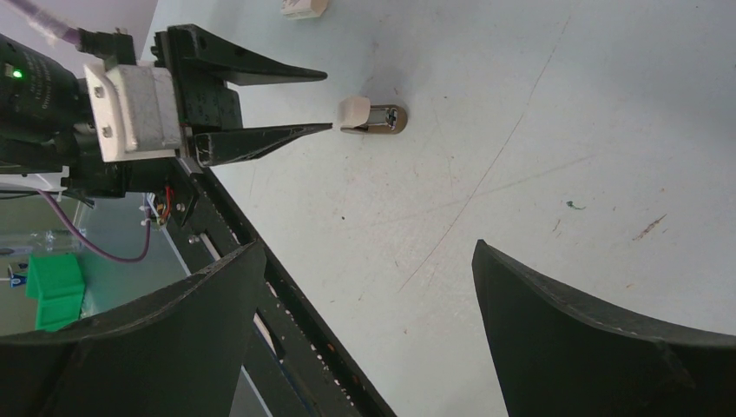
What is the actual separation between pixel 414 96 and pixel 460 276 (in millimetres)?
168

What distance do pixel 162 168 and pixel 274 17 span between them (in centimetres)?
30.5

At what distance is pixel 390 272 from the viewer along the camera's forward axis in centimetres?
36.1

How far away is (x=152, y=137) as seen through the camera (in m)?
0.197

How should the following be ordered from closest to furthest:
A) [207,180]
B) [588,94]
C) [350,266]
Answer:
1. [588,94]
2. [350,266]
3. [207,180]

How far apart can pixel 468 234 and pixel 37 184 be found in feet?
1.711

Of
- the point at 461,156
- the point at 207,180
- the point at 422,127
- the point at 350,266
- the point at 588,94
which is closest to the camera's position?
the point at 588,94

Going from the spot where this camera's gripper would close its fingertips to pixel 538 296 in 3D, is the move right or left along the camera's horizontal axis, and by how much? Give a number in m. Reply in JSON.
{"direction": "right", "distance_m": 0.043}

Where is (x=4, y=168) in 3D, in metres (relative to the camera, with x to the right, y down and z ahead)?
(-0.269, -0.030, 0.272)

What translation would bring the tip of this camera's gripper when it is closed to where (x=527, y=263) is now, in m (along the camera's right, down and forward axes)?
(0.121, 0.025, 0.137)

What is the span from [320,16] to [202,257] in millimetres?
372

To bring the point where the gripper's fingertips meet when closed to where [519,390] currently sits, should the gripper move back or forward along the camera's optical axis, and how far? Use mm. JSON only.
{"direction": "back", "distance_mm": 46}

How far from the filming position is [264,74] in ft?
0.919

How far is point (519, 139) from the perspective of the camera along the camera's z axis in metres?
0.290

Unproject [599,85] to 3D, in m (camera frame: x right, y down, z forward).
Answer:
(0.159, -0.086, 0.258)

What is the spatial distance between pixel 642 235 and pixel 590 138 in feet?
0.241

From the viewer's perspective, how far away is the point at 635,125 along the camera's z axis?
0.246 meters

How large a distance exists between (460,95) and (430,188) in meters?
0.084

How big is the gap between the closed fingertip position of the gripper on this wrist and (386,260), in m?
0.218

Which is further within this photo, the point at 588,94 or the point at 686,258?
the point at 588,94

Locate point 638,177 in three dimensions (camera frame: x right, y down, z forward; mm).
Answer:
(177, -20, 245)

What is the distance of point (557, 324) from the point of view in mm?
83

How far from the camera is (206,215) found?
1.806 feet

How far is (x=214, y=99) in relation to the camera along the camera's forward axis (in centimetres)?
27.2

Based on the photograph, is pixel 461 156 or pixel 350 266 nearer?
pixel 461 156

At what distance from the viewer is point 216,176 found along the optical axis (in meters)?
0.541

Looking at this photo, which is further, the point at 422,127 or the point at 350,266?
the point at 350,266
